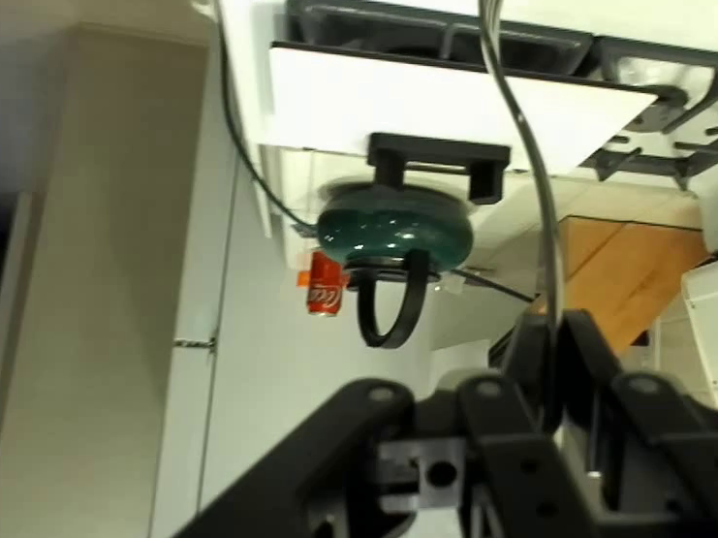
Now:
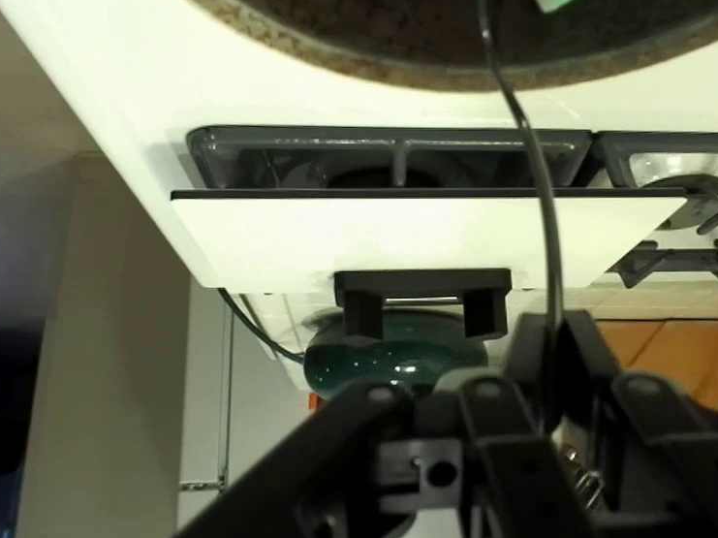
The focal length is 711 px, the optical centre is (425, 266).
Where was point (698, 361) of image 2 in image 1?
[647, 259]
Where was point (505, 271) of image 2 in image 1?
[507, 149]
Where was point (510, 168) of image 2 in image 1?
[525, 58]
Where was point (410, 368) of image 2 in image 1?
[407, 235]
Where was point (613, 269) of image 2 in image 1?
[589, 163]
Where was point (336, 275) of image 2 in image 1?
[372, 136]
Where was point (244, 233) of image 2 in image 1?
[315, 85]
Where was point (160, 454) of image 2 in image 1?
[142, 324]
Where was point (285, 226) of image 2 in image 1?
[349, 82]
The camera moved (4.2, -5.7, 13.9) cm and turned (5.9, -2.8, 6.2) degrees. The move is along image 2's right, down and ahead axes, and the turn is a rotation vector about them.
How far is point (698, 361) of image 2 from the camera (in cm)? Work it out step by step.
In image 1: (647, 259)
Lens distortion: small
With the camera's turn undone = (647, 259) rotated by (-5.9, 2.8, -6.2) degrees = (688, 306)
Shift in y = 306 - 361 = -55 px
Pixels from centre = 306 - 266 = 40 px
Depth = (focal length × move down - pixels from centre × move ahead) / shift = (711 × (-5.7) - 40 × 13.9) / (-55) = (-4052.7 - 556) / (-55) = -4608.7 / (-55) = 83.8 cm
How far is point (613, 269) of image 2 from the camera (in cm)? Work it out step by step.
In image 1: (589, 163)
Lens distortion: small
With the camera's turn undone = (589, 163) rotated by (-5.9, 2.8, -6.2) degrees = (616, 217)
Shift in y = 217 - 269 = -52 px
Pixels from centre = 217 - 266 = -49 px
Depth = (focal length × move down - pixels from centre × move ahead) / shift = (711 × (-5.7) - (-49) × 13.9) / (-52) = (-4052.7 - (-681.1)) / (-52) = -3371.6 / (-52) = 64.8 cm
